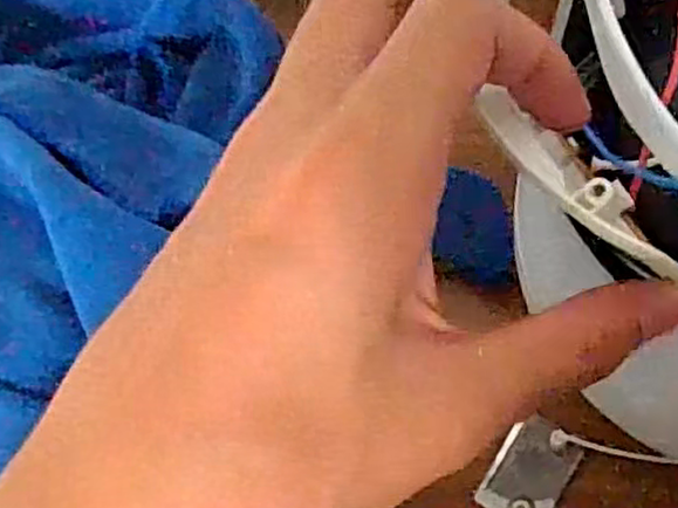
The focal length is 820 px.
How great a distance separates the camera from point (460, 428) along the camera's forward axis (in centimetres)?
17.0

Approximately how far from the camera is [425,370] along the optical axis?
0.543ft

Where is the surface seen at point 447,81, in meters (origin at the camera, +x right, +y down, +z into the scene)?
(0.022, -0.035, 0.165)

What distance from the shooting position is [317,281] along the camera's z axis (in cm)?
15.3

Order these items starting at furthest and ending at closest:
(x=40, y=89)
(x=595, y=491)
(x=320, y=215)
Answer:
(x=40, y=89)
(x=595, y=491)
(x=320, y=215)

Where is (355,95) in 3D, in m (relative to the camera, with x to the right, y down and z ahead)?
(0.004, -0.031, 0.162)

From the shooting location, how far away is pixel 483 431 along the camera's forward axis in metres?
0.172

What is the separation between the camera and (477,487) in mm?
338

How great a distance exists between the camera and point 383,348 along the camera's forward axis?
0.528ft

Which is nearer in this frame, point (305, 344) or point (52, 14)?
point (305, 344)

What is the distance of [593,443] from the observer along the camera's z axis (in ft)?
1.101

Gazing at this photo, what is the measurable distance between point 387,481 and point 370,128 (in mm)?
72

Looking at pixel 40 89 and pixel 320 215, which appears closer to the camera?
pixel 320 215

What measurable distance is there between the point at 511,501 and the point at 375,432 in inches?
7.52

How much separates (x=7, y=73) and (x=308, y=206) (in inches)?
11.42

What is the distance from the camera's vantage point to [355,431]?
16.4 centimetres

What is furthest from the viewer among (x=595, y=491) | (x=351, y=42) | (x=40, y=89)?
(x=40, y=89)

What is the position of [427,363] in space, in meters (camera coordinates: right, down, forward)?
(0.018, 0.022, 0.166)

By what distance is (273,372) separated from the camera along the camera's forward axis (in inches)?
6.18

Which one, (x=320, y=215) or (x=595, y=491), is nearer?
(x=320, y=215)

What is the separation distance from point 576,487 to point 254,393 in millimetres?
219

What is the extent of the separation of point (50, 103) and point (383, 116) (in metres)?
0.270

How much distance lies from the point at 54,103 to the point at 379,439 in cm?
27.9
